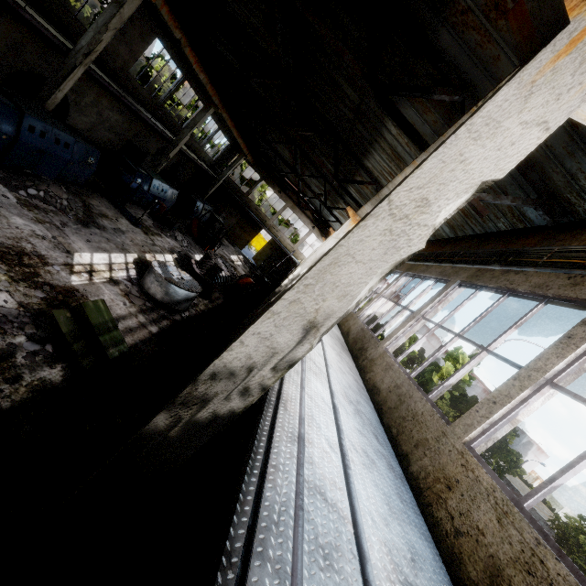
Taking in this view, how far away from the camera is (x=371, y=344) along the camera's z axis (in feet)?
28.2

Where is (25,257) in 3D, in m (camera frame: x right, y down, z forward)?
(-6.81, -0.90, 7.45)

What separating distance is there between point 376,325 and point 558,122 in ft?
205

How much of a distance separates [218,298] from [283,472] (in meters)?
15.0

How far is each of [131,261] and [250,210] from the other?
78.3ft

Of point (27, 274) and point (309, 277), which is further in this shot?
point (27, 274)

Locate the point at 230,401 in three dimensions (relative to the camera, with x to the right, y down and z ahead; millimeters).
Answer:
(-517, 894, 2414)

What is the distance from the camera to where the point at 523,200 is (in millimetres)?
5777

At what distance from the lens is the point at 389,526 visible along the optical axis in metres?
2.64

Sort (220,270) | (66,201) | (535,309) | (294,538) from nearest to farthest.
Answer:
(294,538)
(535,309)
(66,201)
(220,270)

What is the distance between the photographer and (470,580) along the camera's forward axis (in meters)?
2.68

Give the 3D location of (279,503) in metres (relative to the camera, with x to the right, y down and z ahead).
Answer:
(-0.08, 1.25, 1.74)

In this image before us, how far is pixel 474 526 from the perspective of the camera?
9.80 ft

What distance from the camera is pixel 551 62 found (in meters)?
2.00

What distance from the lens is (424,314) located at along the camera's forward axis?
7.71 metres

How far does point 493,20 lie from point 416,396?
6035mm

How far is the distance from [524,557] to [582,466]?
40.8 inches

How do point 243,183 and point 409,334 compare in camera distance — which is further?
point 243,183

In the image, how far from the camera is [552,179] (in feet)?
18.2

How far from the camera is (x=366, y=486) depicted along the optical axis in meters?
2.88

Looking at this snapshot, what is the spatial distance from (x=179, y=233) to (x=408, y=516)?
62.1 feet

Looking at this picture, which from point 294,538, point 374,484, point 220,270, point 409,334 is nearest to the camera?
point 294,538

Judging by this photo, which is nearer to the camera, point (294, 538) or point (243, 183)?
point (294, 538)
